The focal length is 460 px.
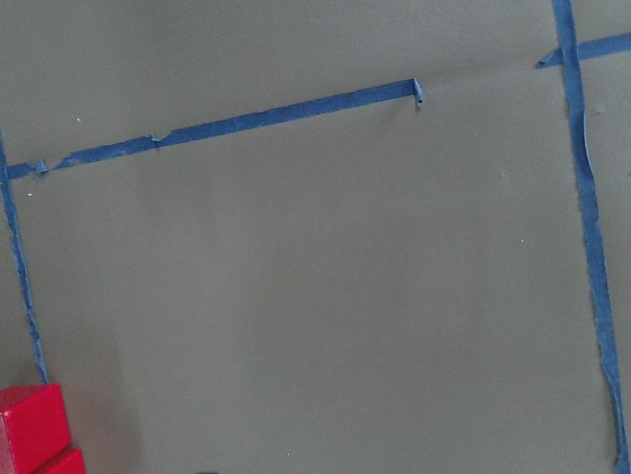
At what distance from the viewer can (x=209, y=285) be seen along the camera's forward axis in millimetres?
321

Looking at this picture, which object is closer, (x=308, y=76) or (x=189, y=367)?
(x=308, y=76)

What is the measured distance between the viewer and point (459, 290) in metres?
0.29

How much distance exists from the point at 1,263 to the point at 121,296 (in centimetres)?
10.3

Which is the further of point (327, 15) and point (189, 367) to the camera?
point (189, 367)

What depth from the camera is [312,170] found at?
303 mm

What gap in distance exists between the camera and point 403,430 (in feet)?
1.00

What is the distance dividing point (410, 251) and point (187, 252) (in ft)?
0.51

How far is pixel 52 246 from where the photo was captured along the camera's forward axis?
0.34 meters

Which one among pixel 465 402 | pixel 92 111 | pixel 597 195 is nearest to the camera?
pixel 597 195

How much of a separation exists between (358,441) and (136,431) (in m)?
0.17

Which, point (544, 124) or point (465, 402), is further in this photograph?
point (465, 402)

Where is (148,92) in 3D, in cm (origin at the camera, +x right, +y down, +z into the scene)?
(-11.7, -10.0, 31.8)

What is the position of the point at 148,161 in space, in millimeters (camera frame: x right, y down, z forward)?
(-119, -52, 322)

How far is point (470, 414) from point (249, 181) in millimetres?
212

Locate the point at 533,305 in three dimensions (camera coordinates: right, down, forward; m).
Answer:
(0.136, 0.044, 0.286)

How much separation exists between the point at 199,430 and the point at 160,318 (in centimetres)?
8.6

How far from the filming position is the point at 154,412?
0.34m

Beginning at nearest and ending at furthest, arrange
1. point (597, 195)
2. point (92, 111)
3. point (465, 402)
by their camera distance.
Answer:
1. point (597, 195)
2. point (465, 402)
3. point (92, 111)

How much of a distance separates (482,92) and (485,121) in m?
0.02

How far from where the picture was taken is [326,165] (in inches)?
11.86

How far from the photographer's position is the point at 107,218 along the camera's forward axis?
331mm

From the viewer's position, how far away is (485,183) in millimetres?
285
